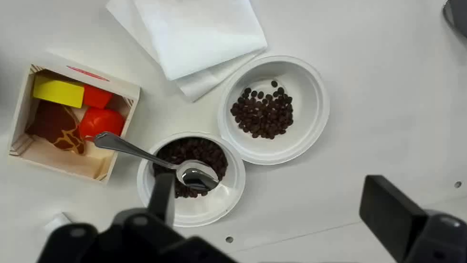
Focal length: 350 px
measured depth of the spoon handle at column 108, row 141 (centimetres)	42.4
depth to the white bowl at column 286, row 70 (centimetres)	47.8
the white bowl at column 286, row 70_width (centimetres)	14.9
